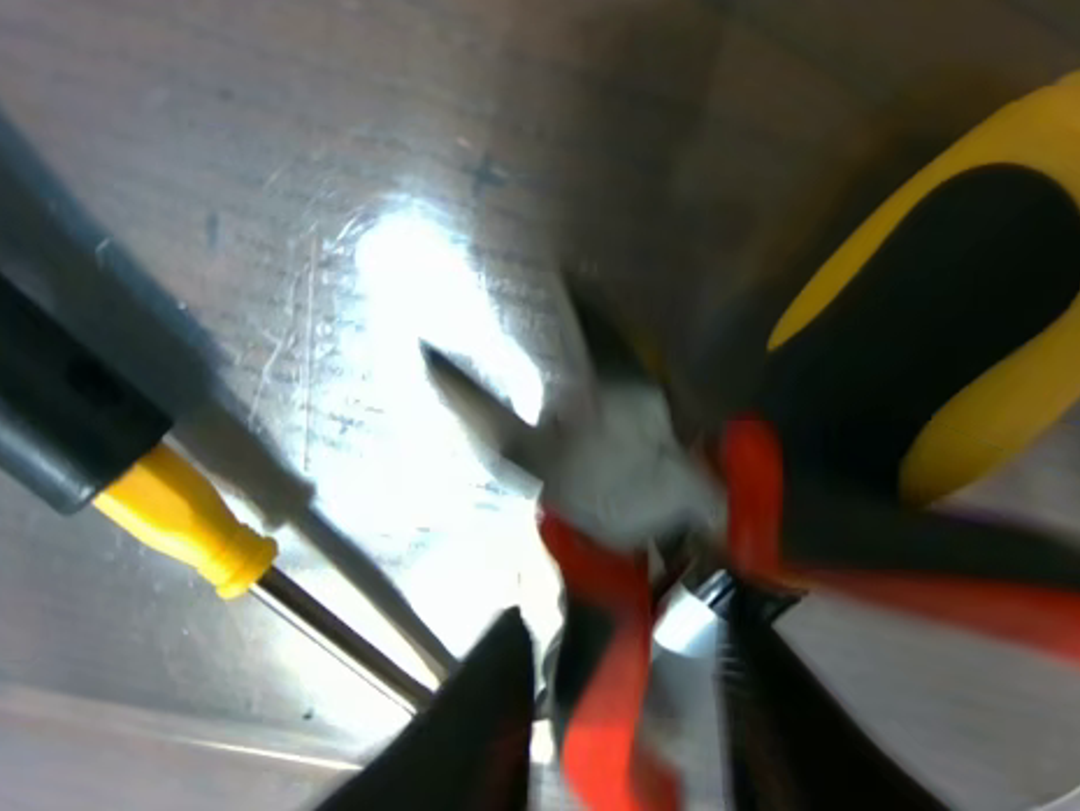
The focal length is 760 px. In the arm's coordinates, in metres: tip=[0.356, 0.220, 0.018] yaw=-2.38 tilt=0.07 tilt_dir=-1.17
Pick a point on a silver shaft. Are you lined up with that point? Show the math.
Silver shaft: at (296, 605)
Going straight down, the gripper lands at: (625, 644)
Offset right in the image ≈ -0.053 m
Offset up in the image ≈ -0.010 m (measured in the arm's xy plane; from this camera angle, the point appears above the landing spot)
Image right, in the arm's axes = (cos(yaw), sin(yaw)) = (cos(-2.38), sin(-2.38)) = (-0.724, -0.690)
Image up, in the arm's axes = (-sin(yaw), cos(yaw)) = (0.690, -0.724)
Move = offset right * image right + offset up * image up = -0.053 * (-0.724, -0.690) + (-0.010) * (0.690, -0.724) = (0.031, 0.044) m
Target = tip + move = (0.356, 0.220) + (0.031, 0.044) = (0.387, 0.264) m
Length of the move = sqrt(0.031^2 + 0.044^2) = 0.054 m
Lined up (within 0.02 m)? 0.054 >= 0.02, so no
